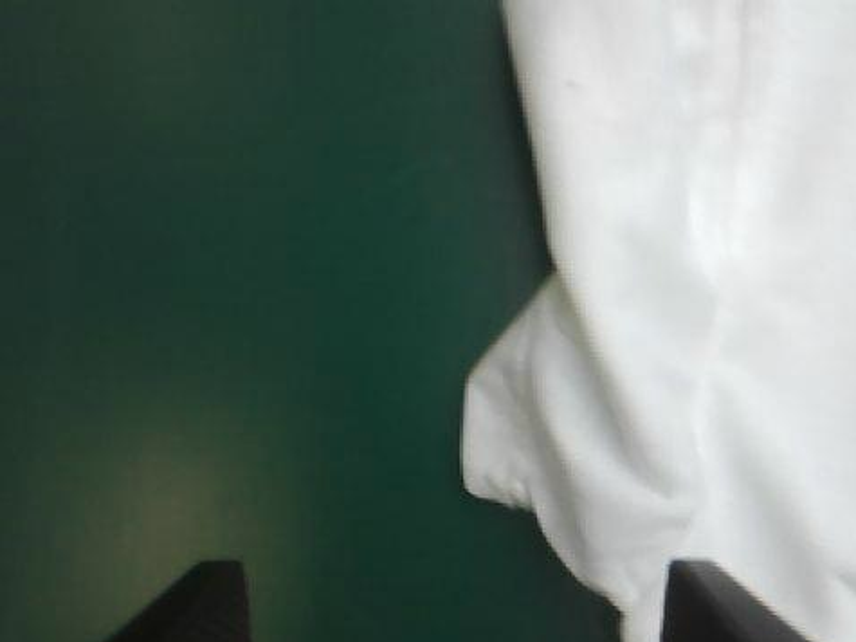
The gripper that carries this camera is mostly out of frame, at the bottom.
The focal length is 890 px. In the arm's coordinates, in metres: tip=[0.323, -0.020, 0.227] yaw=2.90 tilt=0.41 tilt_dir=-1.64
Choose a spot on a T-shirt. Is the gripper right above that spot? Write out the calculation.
T-shirt: pixel (766, 374)
Going straight down, the gripper lands at: (495, 513)
Error right in the image ≈ 0.080 m
Error up in the image ≈ 0.039 m
Image right, in the arm's axes = (cos(yaw), sin(yaw)) = (cos(2.90), sin(2.90)) = (-0.971, 0.239)
Image up, in the arm's axes = (-sin(yaw), cos(yaw)) = (-0.239, -0.971)
Move = error right * image right + error up * image up = 0.080 * (-0.971, 0.239) + 0.039 * (-0.239, -0.971) = (-0.087, -0.019) m
Goal = tip + move = (0.323, -0.020) + (-0.087, -0.019) = (0.236, -0.039) m
Distance to move = sqrt((-0.087)^2 + (-0.019)^2) = 0.089 m
Lined up (within 0.02 m)? 0.089 >= 0.02, so no
